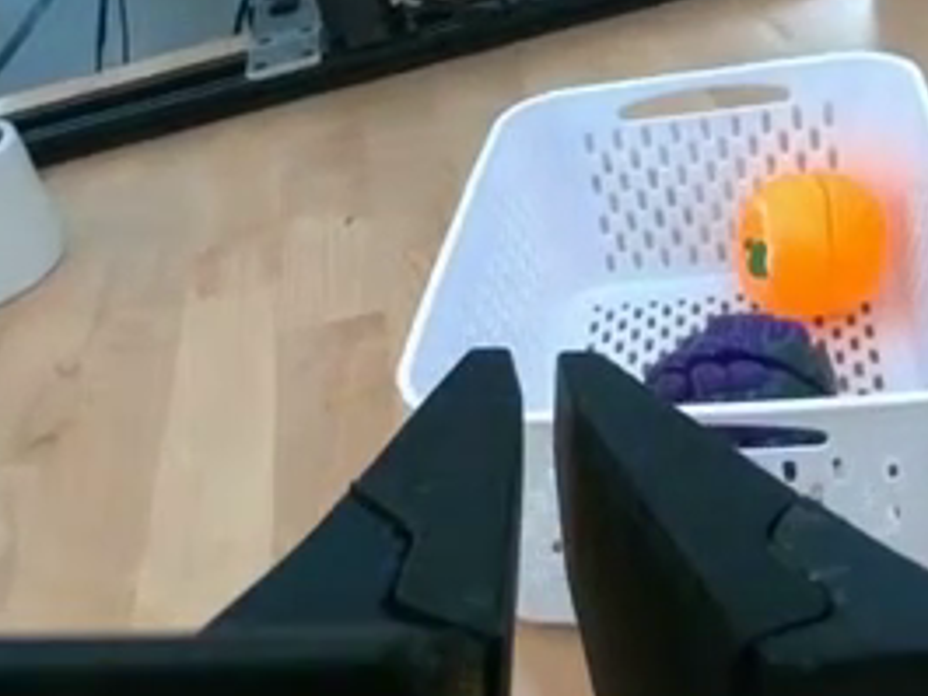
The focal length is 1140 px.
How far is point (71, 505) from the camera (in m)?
0.424
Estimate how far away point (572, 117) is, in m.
0.414
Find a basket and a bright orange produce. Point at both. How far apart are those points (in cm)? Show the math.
Basket: at (590, 239), depth ≈ 43.1 cm
Bright orange produce: at (817, 225), depth ≈ 38.3 cm
Offset across the image ≈ 7.1 cm
Depth offset = 43.1 - 38.3 = 4.8 cm
Straight-line distance = √(offset across the image² + depth offset²) = √(7.1² + 4.8²) = 8.6 cm
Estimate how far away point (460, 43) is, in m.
0.742
